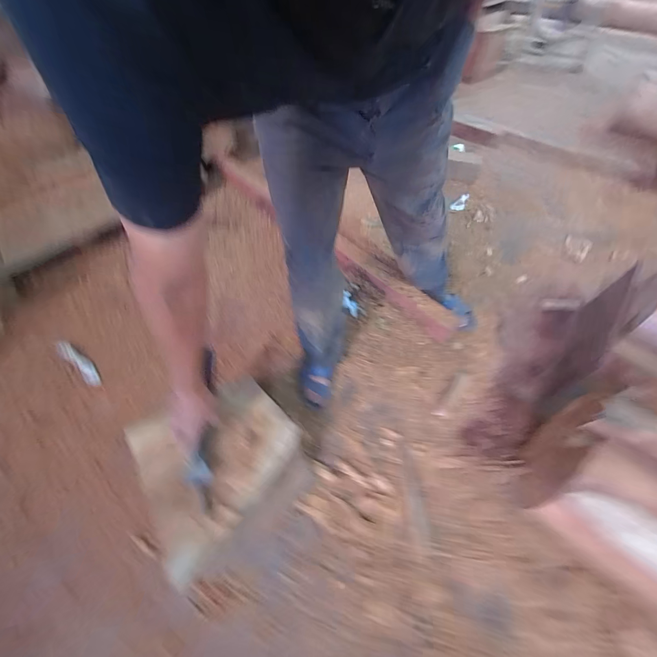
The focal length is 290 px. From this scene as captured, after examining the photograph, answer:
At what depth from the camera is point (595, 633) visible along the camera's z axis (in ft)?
1.989

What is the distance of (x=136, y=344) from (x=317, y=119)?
3.128ft

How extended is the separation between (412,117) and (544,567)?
3.311 ft

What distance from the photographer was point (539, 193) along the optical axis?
1.573 metres

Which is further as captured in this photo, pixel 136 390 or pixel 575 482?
pixel 136 390

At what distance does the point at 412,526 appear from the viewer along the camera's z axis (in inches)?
27.73

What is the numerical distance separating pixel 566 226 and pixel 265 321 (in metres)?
1.459

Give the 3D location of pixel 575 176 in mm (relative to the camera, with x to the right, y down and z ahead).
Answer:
(1359, -839, 1607)

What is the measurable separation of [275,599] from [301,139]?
946 millimetres

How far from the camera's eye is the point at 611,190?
152.8cm

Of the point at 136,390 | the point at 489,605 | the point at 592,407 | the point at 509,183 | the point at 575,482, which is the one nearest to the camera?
the point at 575,482

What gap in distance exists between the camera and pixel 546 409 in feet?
2.788

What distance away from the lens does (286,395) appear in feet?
2.924

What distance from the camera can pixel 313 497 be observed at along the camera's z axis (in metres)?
0.746

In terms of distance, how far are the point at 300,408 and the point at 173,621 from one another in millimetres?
517

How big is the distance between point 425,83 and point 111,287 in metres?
1.263

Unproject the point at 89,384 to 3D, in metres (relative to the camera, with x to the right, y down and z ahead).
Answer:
(-0.753, 0.175, 0.921)

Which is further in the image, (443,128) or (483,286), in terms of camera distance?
(483,286)

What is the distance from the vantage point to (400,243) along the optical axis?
85.6 centimetres

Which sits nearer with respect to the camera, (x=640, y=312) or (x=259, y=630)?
(x=259, y=630)

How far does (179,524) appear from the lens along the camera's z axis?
58.2 centimetres

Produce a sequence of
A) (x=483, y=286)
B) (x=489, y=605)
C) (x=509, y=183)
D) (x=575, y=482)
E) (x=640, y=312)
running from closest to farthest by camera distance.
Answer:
(x=575, y=482) → (x=489, y=605) → (x=640, y=312) → (x=483, y=286) → (x=509, y=183)

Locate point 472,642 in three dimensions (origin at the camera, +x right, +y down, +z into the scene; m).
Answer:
(0.297, 0.648, 0.602)
